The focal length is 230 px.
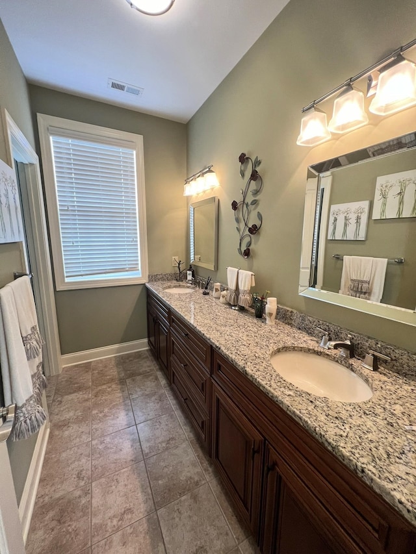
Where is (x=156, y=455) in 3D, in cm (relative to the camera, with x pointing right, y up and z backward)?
(-35, -122, -154)

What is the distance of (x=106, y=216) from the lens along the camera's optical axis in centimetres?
262

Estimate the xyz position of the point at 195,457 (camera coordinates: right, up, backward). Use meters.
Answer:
(-0.08, -1.23, -1.53)

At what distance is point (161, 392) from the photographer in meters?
2.18

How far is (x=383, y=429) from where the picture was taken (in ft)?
2.25

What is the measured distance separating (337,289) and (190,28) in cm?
198

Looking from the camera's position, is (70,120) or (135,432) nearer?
(135,432)

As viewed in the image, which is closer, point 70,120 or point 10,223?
point 10,223

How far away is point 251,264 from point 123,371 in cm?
187

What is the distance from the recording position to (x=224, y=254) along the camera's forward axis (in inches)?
87.4

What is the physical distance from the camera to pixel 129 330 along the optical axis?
2.91m

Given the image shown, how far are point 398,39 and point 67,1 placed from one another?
1844 mm

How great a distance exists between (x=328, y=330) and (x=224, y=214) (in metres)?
1.39

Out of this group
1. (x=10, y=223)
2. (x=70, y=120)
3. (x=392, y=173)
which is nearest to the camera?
(x=392, y=173)

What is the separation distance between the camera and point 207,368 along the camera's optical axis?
1365 mm

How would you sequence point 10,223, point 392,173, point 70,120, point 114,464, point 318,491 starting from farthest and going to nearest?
point 70,120 → point 114,464 → point 10,223 → point 392,173 → point 318,491

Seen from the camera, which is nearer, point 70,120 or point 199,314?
point 199,314

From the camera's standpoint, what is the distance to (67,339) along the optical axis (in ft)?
8.51

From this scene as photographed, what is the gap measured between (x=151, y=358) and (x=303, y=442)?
2.36 meters

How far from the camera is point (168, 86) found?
7.02ft

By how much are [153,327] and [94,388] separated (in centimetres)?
82

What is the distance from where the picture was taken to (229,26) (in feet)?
4.99

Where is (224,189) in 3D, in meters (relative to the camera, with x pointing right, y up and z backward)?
(0.16, 0.84, -2.14)
